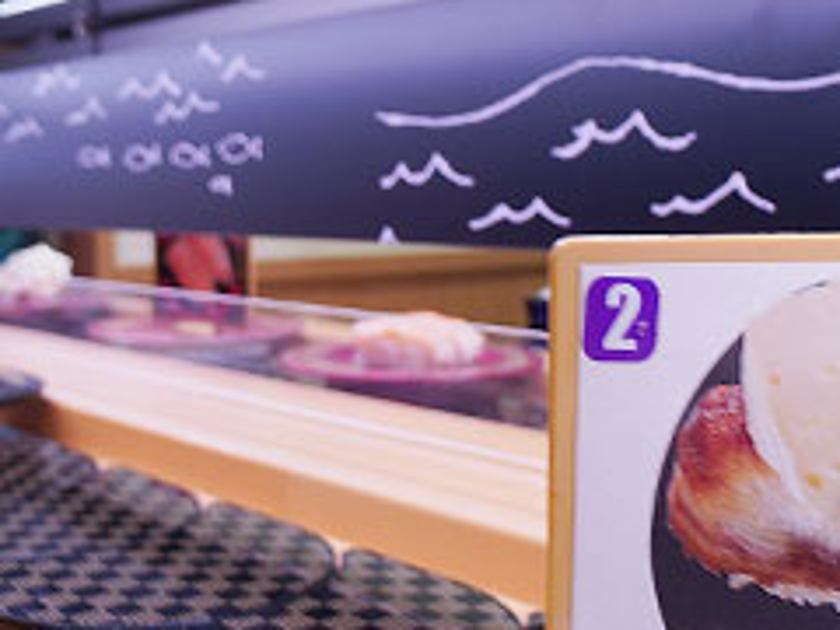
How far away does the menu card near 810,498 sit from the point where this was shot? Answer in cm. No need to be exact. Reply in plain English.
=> In camera coordinates, the menu card near 810,498 has a depth of 29 cm.
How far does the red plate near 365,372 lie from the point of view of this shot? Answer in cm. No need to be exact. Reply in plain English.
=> The red plate near 365,372 sits 76 cm from the camera.
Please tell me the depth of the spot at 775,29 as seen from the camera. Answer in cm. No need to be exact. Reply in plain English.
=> In this image, the depth of the spot at 775,29 is roughly 60 cm.
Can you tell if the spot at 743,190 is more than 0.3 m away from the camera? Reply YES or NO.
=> YES.
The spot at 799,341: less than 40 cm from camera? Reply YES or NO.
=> YES.
